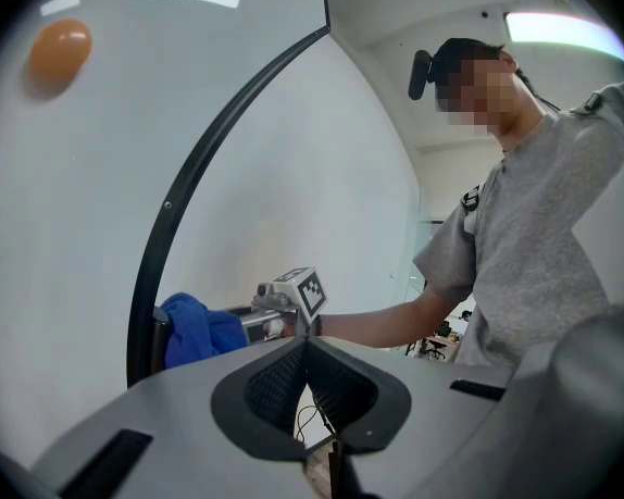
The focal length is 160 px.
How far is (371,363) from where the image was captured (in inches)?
2.60

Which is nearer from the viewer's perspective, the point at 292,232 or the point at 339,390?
the point at 339,390

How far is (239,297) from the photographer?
440 millimetres

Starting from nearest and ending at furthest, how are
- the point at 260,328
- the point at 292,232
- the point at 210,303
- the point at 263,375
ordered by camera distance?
the point at 263,375
the point at 260,328
the point at 210,303
the point at 292,232

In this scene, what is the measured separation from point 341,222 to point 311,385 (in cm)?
66.2

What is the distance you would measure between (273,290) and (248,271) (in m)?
0.242

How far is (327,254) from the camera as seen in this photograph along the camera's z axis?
0.661 meters

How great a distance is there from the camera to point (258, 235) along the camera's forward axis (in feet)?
1.536

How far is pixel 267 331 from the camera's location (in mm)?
188

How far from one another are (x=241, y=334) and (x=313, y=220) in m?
0.493

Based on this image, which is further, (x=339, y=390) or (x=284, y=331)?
(x=284, y=331)

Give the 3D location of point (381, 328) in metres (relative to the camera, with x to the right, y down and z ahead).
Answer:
(0.136, 0.156, 0.289)

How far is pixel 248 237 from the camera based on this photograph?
0.449 m

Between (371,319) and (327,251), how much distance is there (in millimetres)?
385

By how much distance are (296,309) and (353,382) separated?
6.24 inches

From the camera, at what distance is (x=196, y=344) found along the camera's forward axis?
11.4 centimetres

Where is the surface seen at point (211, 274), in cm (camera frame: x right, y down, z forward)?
(-26.3, 6.4, 38.7)

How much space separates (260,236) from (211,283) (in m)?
0.190

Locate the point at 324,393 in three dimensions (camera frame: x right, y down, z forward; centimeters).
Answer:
(0.7, 8.4, 7.7)

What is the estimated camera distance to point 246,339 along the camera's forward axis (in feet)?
0.531

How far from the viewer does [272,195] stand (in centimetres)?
48.8

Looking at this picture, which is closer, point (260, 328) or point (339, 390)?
point (339, 390)

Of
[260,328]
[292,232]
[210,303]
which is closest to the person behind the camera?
[260,328]
